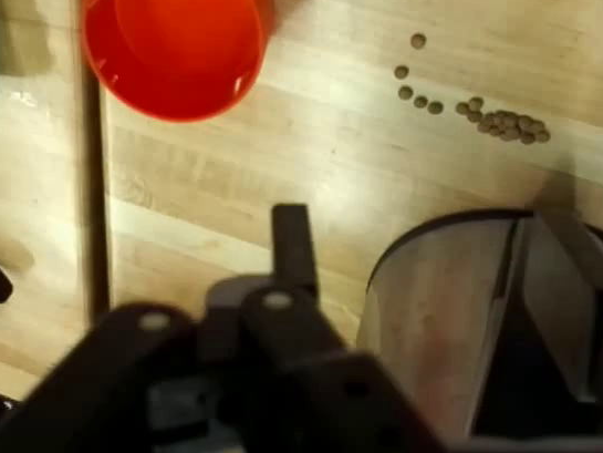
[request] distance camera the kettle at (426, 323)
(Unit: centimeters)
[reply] Its depth is about 34.3 cm.
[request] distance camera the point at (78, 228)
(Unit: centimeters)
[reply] Its depth is about 48.8 cm.
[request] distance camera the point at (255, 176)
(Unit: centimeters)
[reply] Its depth is about 40.8 cm.
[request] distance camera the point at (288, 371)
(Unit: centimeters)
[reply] Its depth is about 10.3 cm.
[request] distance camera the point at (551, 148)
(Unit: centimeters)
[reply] Its depth is about 34.1 cm.
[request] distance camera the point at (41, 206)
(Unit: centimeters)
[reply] Its depth is about 48.4 cm.
